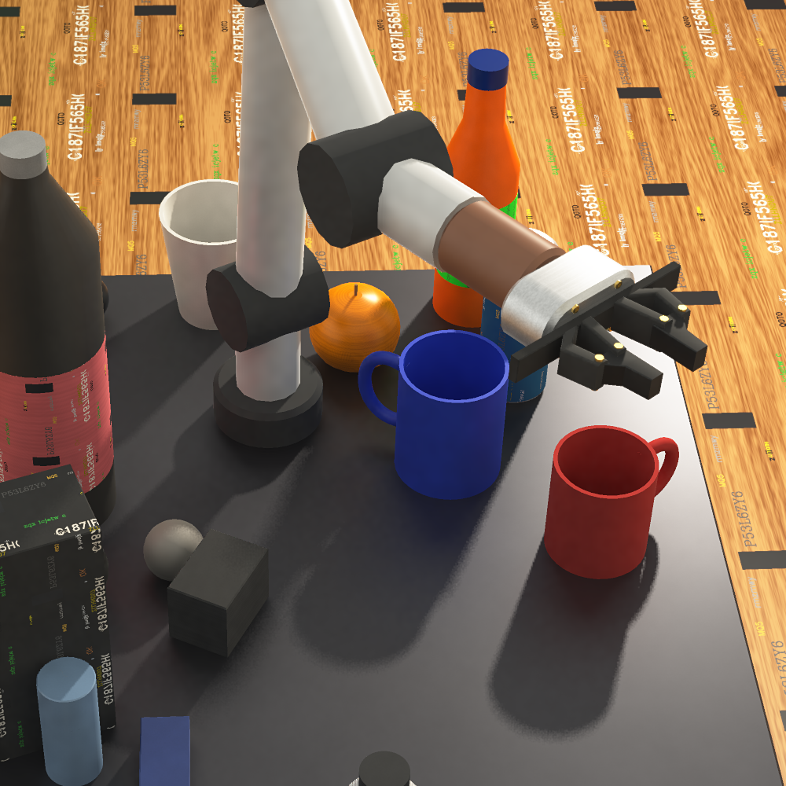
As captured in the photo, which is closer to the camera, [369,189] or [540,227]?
[369,189]

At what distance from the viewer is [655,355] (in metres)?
1.721

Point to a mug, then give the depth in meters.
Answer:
(443, 429), 1.549 meters

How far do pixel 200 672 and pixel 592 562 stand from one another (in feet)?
0.928

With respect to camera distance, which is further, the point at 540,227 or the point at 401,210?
the point at 540,227

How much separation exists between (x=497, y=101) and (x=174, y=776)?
0.556 meters

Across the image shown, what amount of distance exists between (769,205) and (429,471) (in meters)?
1.441

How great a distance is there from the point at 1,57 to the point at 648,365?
213.6cm

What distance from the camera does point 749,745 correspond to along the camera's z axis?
1.436m

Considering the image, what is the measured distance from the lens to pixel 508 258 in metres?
1.175

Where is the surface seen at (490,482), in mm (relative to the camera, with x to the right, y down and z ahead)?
(71, 65, 1603)

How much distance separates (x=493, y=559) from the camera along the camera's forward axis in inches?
61.10

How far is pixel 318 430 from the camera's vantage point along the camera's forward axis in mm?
1644

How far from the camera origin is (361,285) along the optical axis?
5.491 ft

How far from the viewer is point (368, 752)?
1420mm

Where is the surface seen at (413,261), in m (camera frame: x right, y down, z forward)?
(0.025, -0.167, 2.793)

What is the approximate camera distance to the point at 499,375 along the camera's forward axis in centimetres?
158.3
